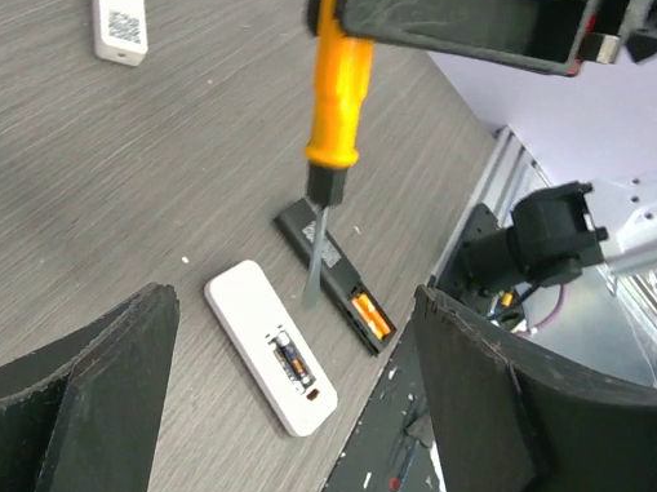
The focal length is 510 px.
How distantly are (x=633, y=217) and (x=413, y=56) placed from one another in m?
0.370

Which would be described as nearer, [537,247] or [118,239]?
[118,239]

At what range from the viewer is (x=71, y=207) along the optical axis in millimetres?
328

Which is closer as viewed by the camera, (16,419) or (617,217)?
(16,419)

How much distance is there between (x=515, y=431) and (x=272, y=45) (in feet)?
1.643

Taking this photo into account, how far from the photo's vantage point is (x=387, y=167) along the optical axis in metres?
0.563

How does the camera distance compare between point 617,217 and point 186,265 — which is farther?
point 617,217

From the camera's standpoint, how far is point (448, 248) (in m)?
0.582

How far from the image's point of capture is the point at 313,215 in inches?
17.56

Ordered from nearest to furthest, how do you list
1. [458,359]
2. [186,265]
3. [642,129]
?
1. [458,359]
2. [186,265]
3. [642,129]

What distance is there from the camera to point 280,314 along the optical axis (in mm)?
384

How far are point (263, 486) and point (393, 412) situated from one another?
0.459ft

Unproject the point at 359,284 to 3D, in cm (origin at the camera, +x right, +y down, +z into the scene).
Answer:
(2.7, 3.4, 45.8)

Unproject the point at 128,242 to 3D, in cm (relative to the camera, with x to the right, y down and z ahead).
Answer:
(-13.9, -0.3, 34.5)

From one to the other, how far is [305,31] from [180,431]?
1.420 feet

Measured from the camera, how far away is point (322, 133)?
0.166 meters

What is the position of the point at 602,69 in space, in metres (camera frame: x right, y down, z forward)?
(0.370, -0.240, 0.689)

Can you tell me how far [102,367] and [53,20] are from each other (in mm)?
374

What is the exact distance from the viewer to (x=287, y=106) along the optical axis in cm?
49.5

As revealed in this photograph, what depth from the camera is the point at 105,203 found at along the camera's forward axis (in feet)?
1.127

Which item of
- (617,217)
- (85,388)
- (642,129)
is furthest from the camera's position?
(642,129)

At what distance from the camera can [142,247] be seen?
350 millimetres

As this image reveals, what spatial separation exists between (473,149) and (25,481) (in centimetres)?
70.0
